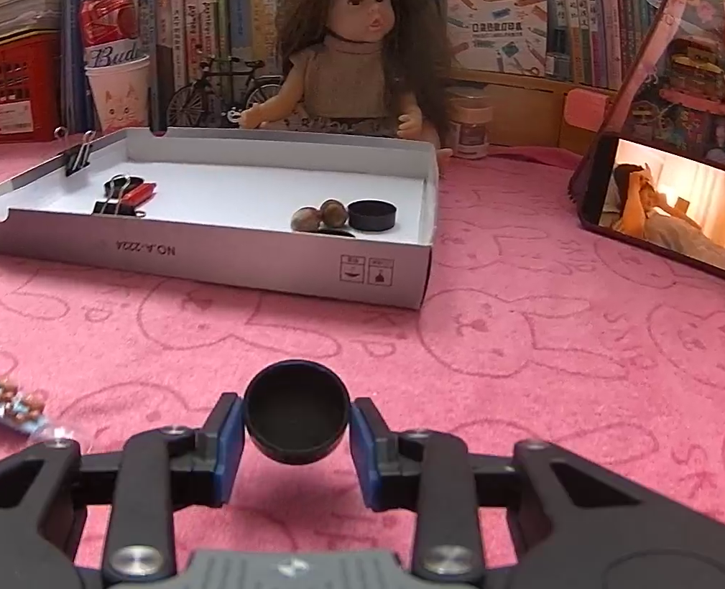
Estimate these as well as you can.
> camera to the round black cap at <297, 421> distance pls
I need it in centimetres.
15.1 cm
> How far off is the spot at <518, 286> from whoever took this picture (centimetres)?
30.4 cm
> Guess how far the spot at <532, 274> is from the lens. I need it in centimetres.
32.0 cm
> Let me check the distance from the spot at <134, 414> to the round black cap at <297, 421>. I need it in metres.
0.081 m
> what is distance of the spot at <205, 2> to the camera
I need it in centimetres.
57.0 cm
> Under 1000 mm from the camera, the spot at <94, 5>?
yes
